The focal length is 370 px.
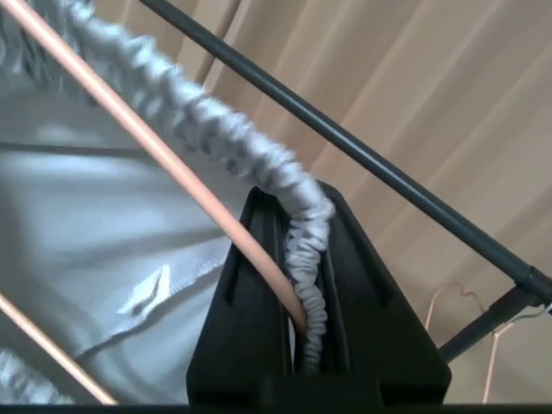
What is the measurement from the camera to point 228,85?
0.659 m

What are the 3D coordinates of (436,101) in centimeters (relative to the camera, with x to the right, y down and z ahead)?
(23.2, -15.2, 54.3)

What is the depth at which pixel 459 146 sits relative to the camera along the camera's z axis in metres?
0.558

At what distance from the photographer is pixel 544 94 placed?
497mm

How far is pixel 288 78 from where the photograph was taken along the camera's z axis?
1.985 feet

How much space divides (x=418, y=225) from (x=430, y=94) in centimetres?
21.6

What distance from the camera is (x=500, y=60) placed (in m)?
0.496

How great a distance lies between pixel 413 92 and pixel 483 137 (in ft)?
0.391

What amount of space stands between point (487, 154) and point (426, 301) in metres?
0.296

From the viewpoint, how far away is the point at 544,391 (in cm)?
69.2

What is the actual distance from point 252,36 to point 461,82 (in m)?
0.323

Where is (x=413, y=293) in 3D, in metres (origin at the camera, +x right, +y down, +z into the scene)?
(0.257, 0.162, 0.700)

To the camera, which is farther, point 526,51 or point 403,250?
point 403,250

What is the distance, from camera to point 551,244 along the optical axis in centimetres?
58.2

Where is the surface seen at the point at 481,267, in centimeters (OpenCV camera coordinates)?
(35.1, 10.3, 64.1)

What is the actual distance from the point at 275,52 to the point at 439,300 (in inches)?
20.72

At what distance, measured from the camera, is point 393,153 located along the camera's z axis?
1.969 ft

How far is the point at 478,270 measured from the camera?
644 mm

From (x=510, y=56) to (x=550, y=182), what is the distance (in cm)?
18.8
